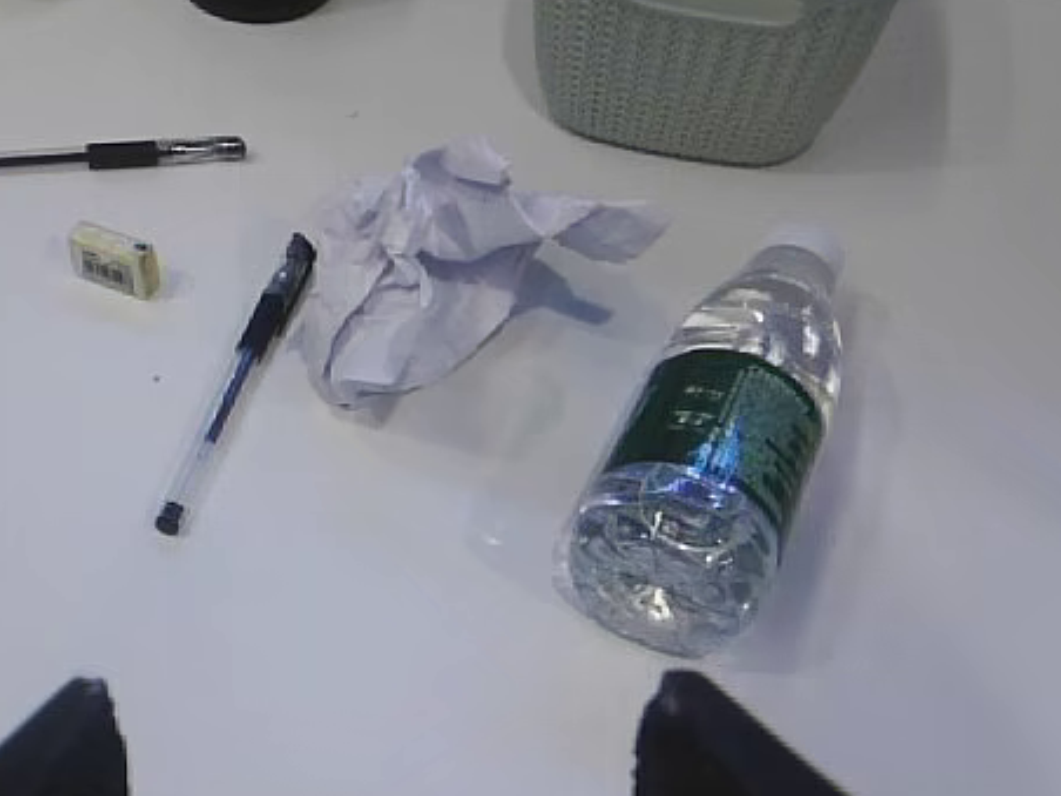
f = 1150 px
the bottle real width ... 0.058 metres
